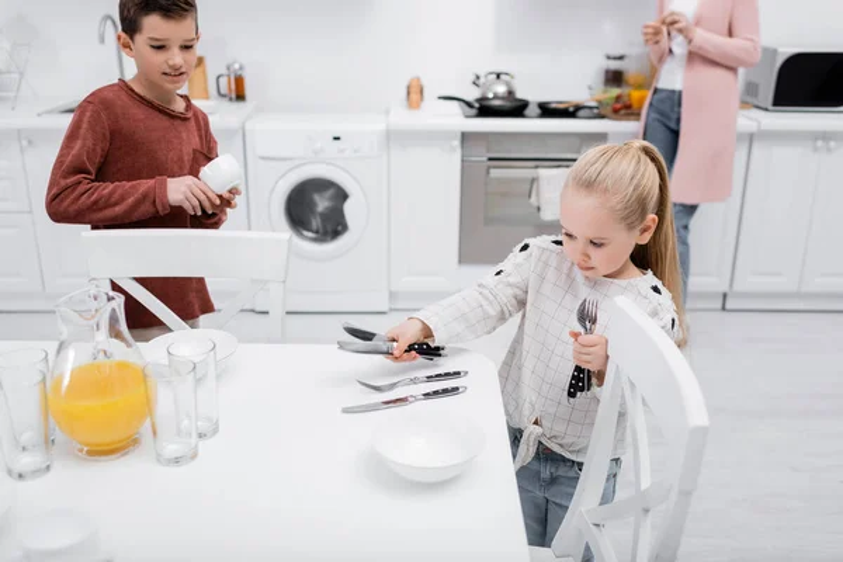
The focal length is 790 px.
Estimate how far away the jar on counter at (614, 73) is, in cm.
357.0
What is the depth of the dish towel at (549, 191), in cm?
316.2
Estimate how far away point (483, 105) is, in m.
3.225
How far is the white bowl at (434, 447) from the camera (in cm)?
103.5
